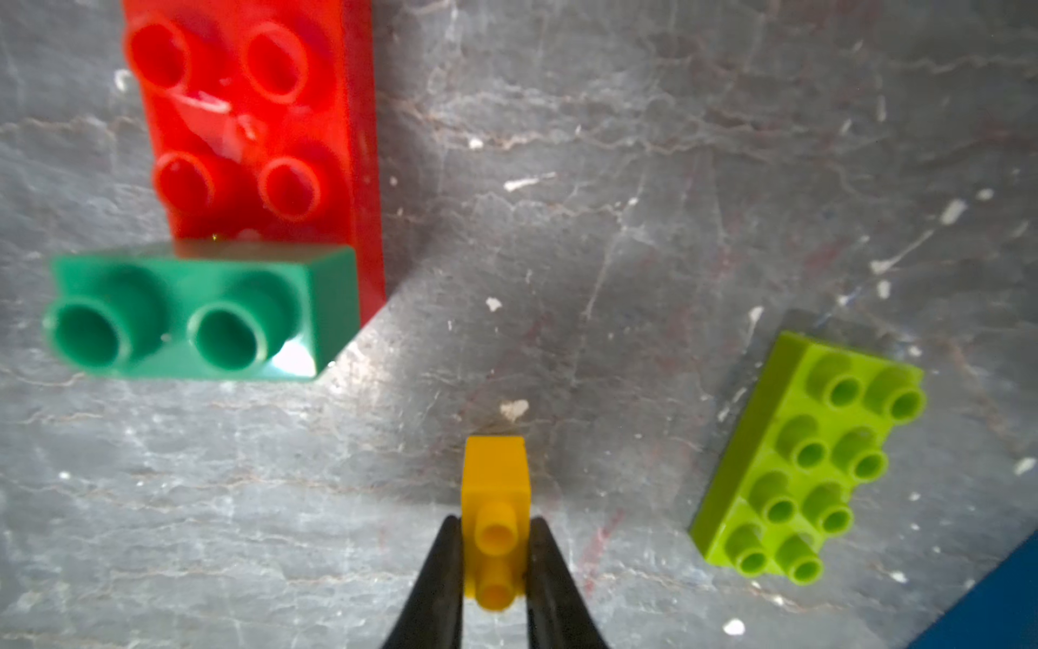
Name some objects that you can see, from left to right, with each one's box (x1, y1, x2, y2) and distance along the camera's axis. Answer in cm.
1. green toy block: [43, 241, 360, 380], 4.7 cm
2. red toy block: [123, 0, 385, 322], 5.8 cm
3. lime green toy block: [690, 332, 926, 585], 8.9 cm

